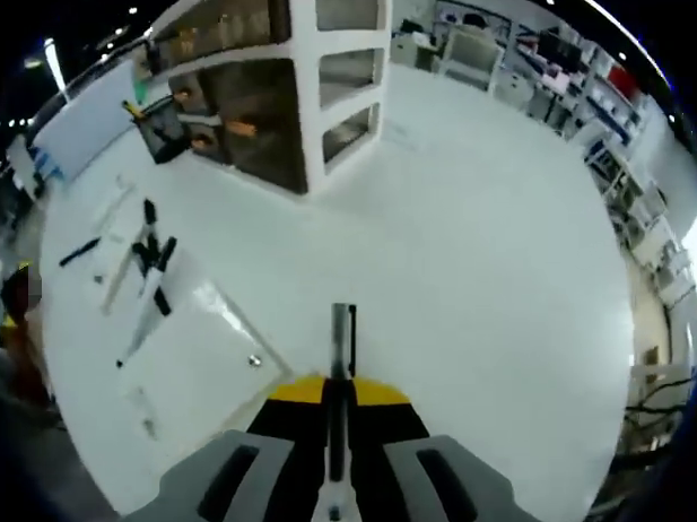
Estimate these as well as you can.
The camera is separated from the pen at column 342, row 337 by 122 mm.
The nearer to the camera, of point column 362, row 128 and point column 480, row 414, is point column 480, row 414.
Relative to the camera, point column 443, row 276 sits at a depth of 187 mm.
